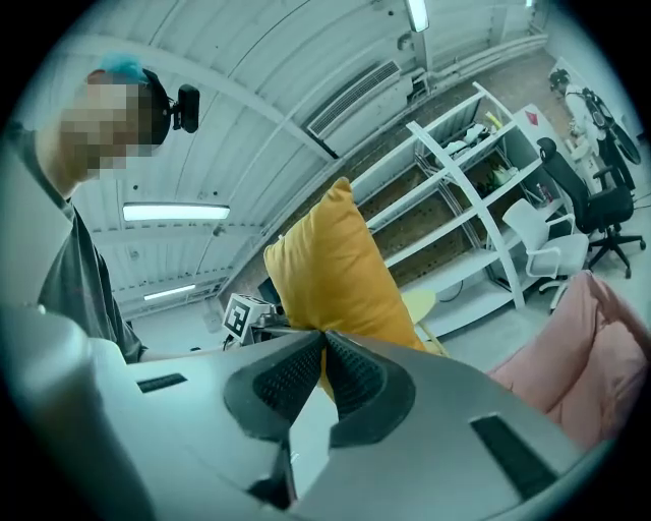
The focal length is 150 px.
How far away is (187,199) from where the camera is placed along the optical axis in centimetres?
149.1

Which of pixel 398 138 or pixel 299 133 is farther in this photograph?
pixel 398 138

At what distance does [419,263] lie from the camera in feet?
5.721

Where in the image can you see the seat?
[570, 356]

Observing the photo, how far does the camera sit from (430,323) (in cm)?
140.6

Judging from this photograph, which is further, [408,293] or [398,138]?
[398,138]

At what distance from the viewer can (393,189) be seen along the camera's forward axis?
1.782 metres

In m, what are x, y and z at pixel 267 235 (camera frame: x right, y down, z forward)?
(-1.160, -0.465, 2.874)

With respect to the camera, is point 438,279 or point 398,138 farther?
point 398,138

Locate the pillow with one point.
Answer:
[341, 274]

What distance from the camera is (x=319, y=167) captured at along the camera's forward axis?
7.571 ft

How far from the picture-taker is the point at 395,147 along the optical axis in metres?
1.670

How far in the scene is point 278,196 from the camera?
8.389ft

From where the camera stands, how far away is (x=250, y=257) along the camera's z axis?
3.303 m

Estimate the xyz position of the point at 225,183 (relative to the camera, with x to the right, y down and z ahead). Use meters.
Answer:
(-1.312, -0.983, 1.670)

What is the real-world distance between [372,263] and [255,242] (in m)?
3.364

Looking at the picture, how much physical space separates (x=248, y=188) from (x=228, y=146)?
778 millimetres

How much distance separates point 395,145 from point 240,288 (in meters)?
4.621

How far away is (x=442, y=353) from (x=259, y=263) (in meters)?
3.426
